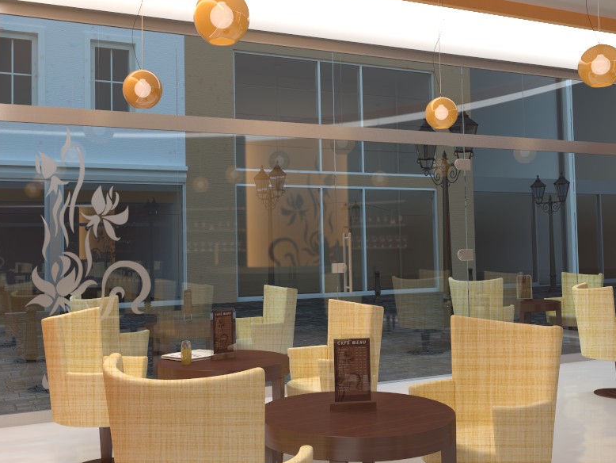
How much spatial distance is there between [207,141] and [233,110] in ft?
1.31

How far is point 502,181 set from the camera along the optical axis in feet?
26.5

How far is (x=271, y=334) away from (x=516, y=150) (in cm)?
367

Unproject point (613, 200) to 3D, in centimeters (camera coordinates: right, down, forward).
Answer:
(380, -39, 886)

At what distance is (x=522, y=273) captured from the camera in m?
8.17

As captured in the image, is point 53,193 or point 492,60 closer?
point 53,193

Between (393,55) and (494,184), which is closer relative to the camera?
(393,55)

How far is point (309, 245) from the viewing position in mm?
6952

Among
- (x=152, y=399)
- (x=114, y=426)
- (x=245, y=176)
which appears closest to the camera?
(x=152, y=399)

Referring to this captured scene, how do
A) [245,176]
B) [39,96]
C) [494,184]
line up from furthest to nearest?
[494,184]
[245,176]
[39,96]

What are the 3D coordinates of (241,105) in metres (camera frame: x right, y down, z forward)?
(-0.64, -1.21, 6.67)

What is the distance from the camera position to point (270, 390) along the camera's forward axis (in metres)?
6.71

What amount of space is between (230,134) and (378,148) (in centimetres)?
165

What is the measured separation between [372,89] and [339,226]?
1497 millimetres

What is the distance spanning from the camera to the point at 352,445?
270 cm

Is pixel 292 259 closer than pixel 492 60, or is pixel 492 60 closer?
pixel 292 259

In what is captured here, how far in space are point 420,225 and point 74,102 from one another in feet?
12.2

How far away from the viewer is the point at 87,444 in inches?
202

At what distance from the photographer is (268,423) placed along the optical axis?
9.58ft

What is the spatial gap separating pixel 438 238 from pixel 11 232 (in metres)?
4.31

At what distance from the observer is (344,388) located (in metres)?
3.14

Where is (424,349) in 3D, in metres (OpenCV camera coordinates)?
(1.24, 1.25, 7.52)

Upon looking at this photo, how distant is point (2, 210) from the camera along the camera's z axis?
5.70 metres
